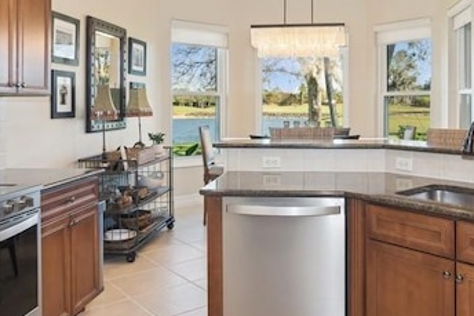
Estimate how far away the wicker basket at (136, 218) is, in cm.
431.2
